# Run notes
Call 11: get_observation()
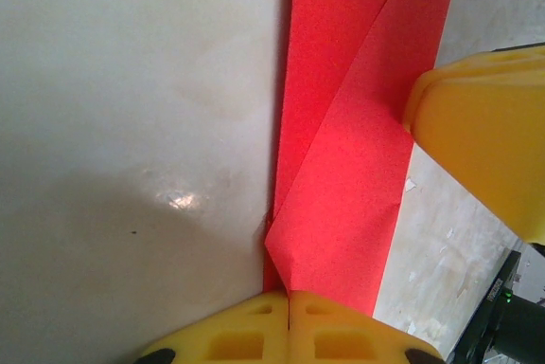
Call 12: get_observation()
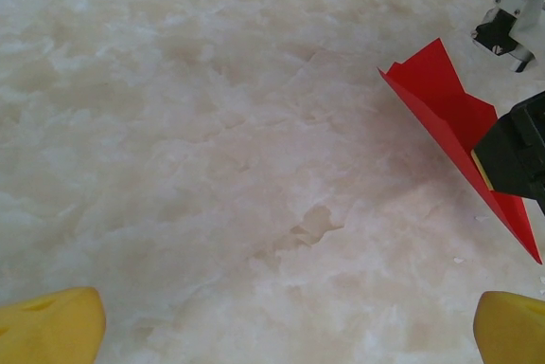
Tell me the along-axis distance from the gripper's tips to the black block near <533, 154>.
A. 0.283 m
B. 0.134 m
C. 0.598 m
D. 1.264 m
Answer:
B
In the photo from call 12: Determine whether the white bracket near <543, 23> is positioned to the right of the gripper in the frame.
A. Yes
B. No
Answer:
A
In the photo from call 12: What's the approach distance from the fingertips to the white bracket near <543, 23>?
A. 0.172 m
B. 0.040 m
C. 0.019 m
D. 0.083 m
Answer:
A
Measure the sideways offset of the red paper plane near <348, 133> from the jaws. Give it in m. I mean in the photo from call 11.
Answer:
Right 0.015 m.
